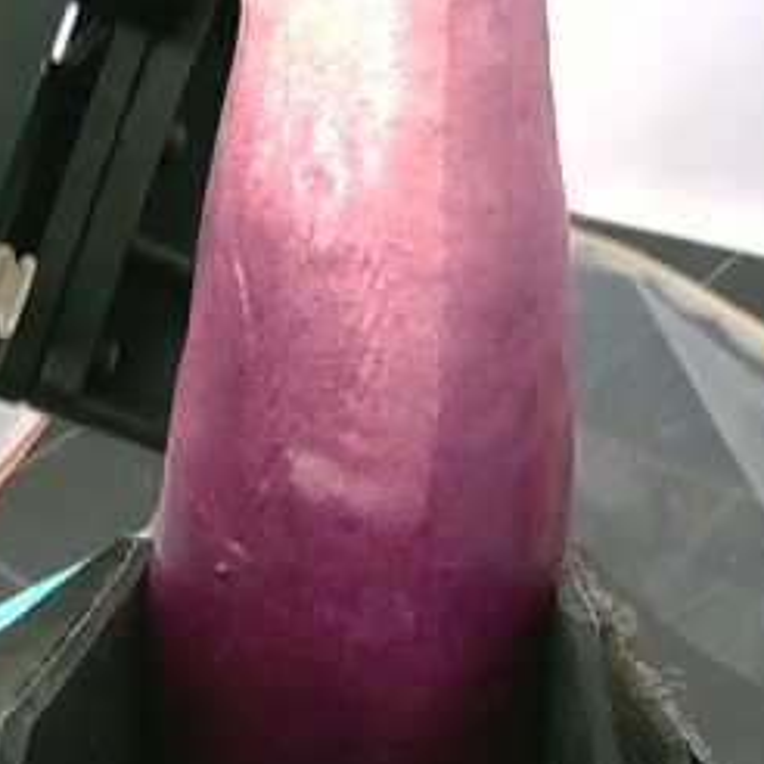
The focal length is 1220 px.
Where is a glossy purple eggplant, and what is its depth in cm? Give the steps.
Location: (368, 482)
Endpoints: (181, 373), (569, 420)
Size in the image = √((569 − 181)² + (420 − 373)²) = 391 px
True size ≈ 3.8 cm
Distance = focal length × true size / size in the image = 1220 × 3.8 / 391 = 11.9 cm
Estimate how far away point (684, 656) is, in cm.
10.0
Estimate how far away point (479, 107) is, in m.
0.108
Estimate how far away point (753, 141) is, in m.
0.669
